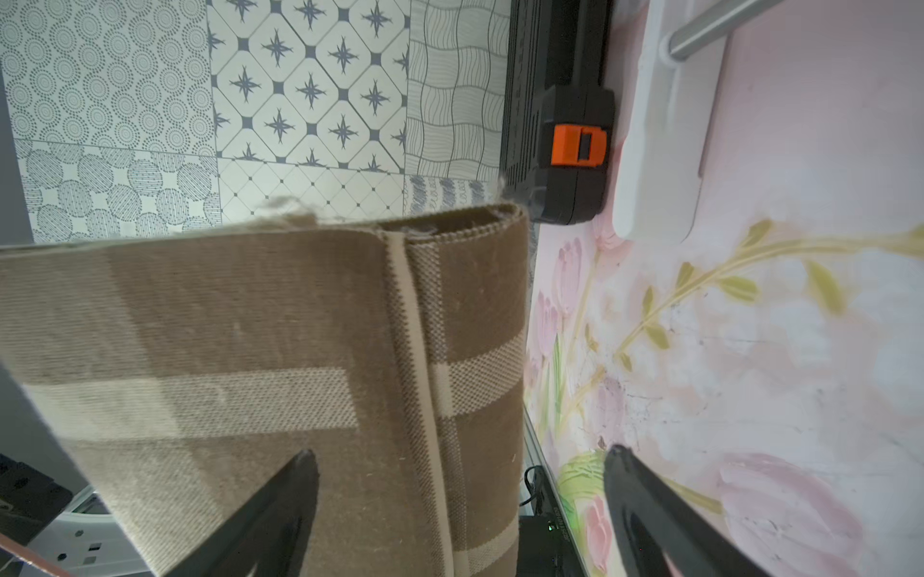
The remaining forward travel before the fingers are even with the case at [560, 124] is 12.2 inches.
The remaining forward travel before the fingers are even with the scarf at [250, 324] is 1.6 inches.
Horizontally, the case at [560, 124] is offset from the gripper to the right.
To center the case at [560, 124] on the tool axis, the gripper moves 4.1 inches to the right and 3.0 inches up.
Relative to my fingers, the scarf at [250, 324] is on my left.
